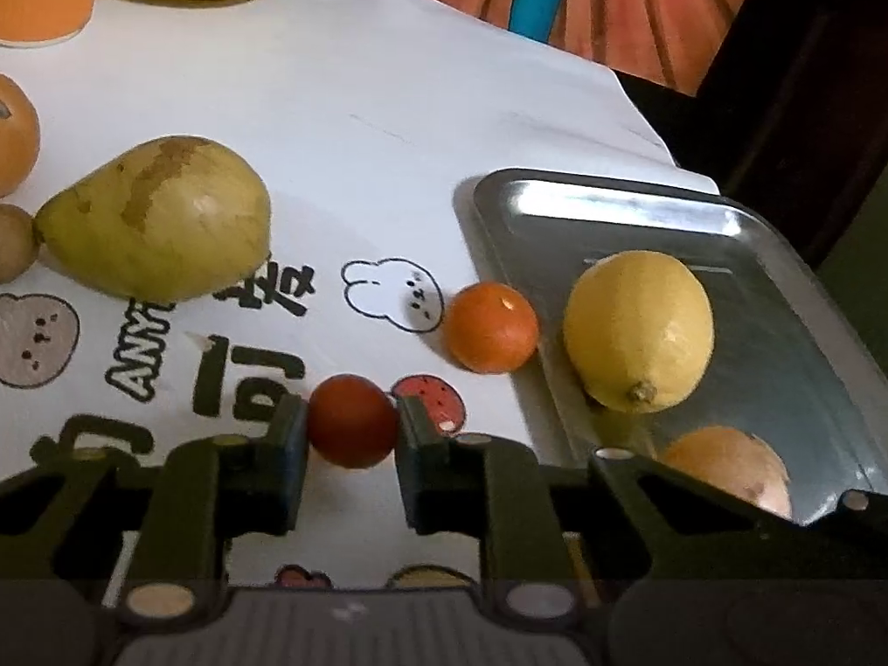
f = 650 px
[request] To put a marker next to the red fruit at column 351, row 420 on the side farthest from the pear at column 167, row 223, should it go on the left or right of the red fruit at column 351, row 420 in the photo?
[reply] Right
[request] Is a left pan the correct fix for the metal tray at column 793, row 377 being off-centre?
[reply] No
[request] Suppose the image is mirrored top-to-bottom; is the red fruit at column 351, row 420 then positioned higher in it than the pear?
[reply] Yes
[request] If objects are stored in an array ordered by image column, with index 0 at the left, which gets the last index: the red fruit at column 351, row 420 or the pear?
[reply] The red fruit
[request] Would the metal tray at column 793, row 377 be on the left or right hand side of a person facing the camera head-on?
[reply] Left
